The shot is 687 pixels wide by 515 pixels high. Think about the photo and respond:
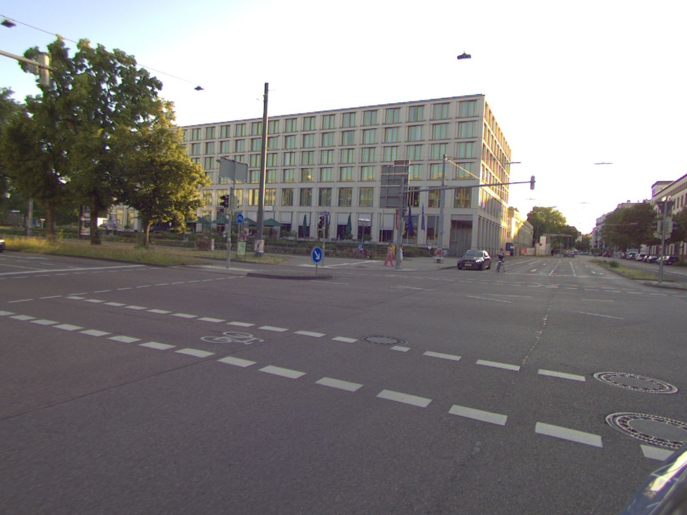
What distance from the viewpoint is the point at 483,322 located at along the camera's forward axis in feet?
29.9

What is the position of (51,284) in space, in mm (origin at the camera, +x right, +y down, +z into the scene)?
(-8201, 735, 12118)

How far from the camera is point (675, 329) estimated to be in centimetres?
948

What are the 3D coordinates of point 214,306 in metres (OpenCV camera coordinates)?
(-2.76, 1.01, 9.53)

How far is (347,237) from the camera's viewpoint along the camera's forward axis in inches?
2757

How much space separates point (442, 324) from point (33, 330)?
6.87m

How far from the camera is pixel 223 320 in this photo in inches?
316

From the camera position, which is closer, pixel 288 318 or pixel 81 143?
pixel 288 318

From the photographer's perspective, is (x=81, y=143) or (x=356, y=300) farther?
(x=81, y=143)

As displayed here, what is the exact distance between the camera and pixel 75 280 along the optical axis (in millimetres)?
13039

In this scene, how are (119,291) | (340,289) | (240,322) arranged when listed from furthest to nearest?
1. (340,289)
2. (119,291)
3. (240,322)

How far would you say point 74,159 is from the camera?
108ft

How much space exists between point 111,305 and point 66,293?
231 cm

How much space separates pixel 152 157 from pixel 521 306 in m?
30.8

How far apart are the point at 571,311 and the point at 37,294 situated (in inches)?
493

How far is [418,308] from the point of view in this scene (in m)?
10.5

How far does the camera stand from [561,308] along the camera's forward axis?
11.7m

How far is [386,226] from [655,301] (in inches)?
2322

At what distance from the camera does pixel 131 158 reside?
2992cm

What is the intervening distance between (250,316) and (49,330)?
336cm

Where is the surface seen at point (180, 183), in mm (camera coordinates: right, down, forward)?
(-11681, -5131, 31598)

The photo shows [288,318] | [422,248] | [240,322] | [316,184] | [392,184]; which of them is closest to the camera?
[240,322]

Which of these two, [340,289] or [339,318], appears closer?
[339,318]
